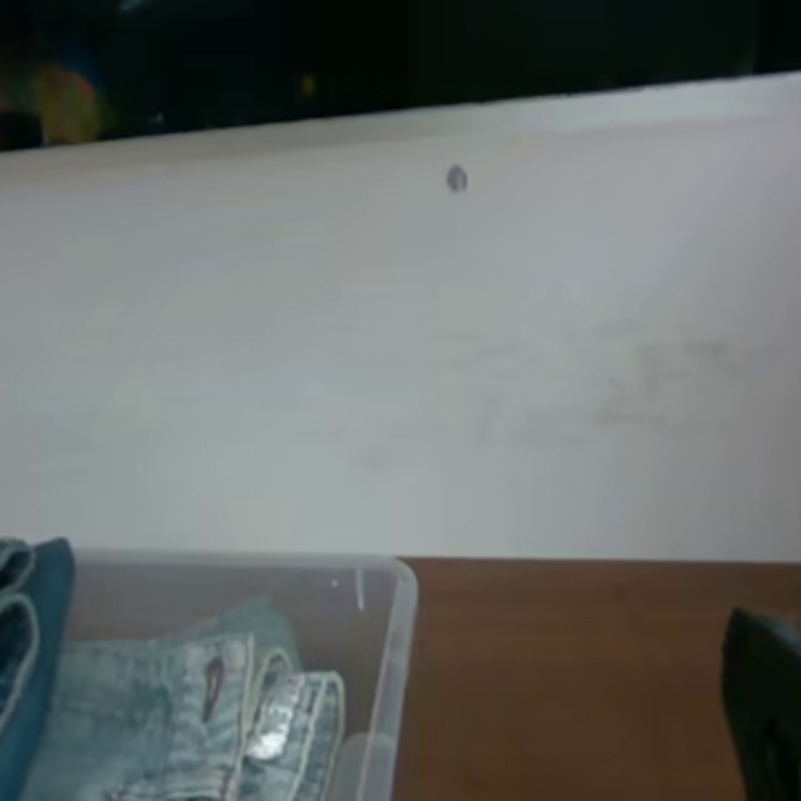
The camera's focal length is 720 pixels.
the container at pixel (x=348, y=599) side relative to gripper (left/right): Right
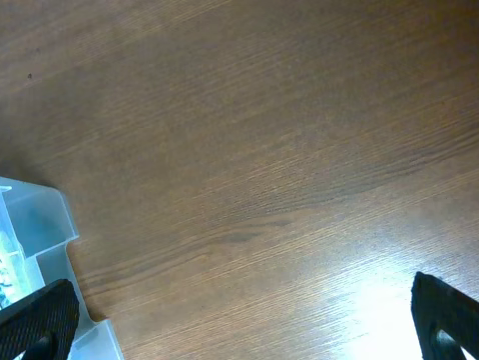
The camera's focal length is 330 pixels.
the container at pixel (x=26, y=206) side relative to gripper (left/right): Left
